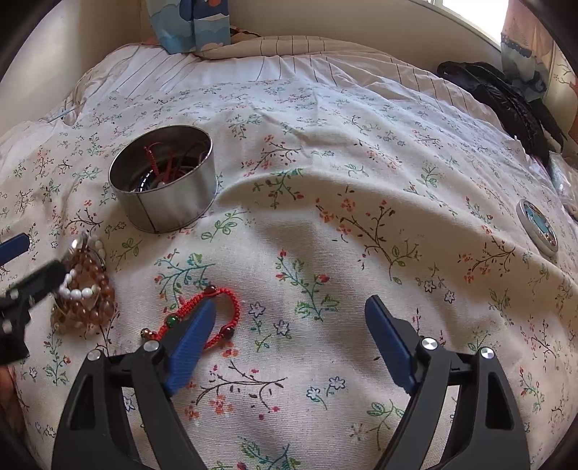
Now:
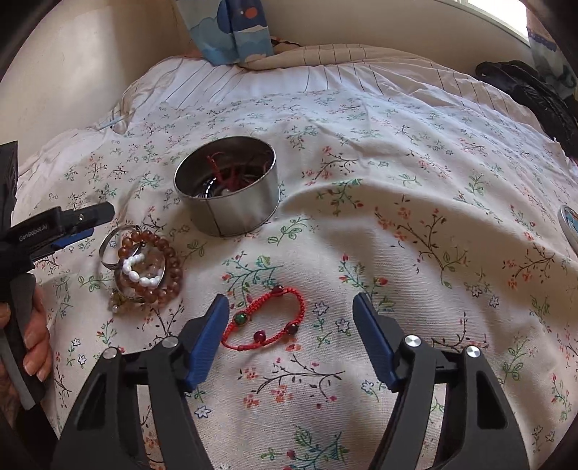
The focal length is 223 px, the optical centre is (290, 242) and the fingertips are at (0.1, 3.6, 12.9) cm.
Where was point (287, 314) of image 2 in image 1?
[221, 317]
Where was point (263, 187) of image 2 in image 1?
[197, 178]
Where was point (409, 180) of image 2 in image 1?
[355, 171]
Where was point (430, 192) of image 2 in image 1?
[377, 183]
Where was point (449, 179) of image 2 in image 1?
[400, 170]
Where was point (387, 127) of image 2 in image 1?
[336, 117]
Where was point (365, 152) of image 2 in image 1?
[310, 140]
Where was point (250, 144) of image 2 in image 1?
[188, 133]
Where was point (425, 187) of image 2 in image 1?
[373, 177]
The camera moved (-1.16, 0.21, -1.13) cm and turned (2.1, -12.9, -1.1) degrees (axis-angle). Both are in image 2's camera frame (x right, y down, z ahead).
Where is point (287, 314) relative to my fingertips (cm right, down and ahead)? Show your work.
Match in image 1: (221, 317)
Lens distortion: too large to triangulate
Estimated depth ≈ 13.8 cm
Right of the camera = (x - centre x) · depth / focal length = (287 - 290) · 13.8 / 223 = -0.2 cm
Down from the camera = (y - centre y) · depth / focal length = (314 - 242) · 13.8 / 223 = 4.5 cm
From the fingertips = (right, down, depth) - fingertips = (-0.2, 4.5, 13.8) - (0.1, 3.6, 12.9) = (-0.3, 0.9, 0.9) cm
Would the fingertips close on that exact spot? maybe
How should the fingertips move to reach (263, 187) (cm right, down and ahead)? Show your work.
Match in image 1: (197, 178)
Lens distortion: too large to triangulate
Estimated depth ≈ 18.3 cm
Right of the camera ≈ -2.2 cm
Down from the camera ≈ -4.7 cm
From the fingertips = (right, down, depth) - fingertips = (-2.2, -4.7, 18.3) - (0.1, 3.6, 12.9) = (-2.3, -8.3, 5.4) cm
Would the fingertips close on that exact spot? no
